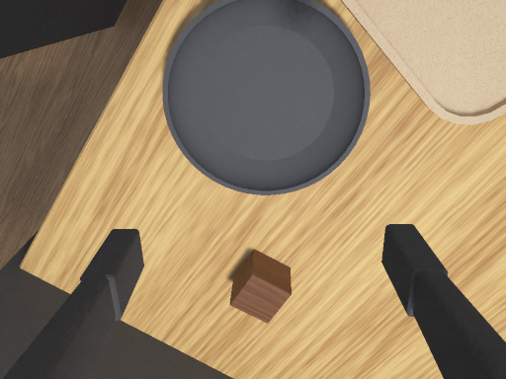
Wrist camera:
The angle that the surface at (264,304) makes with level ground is 0 degrees.
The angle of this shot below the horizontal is 64 degrees.
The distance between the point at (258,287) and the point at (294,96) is 15.4cm.
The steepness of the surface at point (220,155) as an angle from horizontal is 27 degrees.
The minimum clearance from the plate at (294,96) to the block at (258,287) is 6.2cm.
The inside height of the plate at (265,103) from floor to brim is 1.6cm.
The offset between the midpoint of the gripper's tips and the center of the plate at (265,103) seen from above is 0.6cm.
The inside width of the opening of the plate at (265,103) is 13.7cm.
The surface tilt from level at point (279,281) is 89 degrees.
